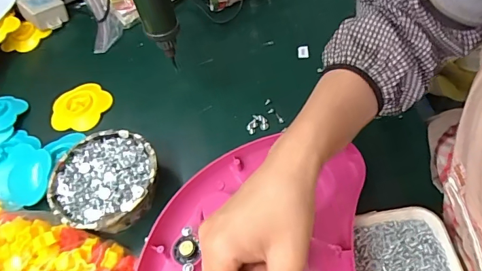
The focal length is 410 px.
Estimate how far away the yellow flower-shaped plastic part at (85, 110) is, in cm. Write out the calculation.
Edge pixels: (52, 106), (112, 106)
Real span ≈ 8.0 cm
Apparent span = 112 − 52 = 60 px
Depth = focal length × real span ÷ apparent span = 410 × 8.0 ÷ 60 = 54.7 cm
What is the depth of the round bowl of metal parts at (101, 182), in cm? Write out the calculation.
Edge pixels: (49, 182), (155, 182)
Real span ≈ 11.6 cm
Apparent span = 155 − 49 = 106 px
Depth = focal length × real span ÷ apparent span = 410 × 11.6 ÷ 106 = 44.9 cm
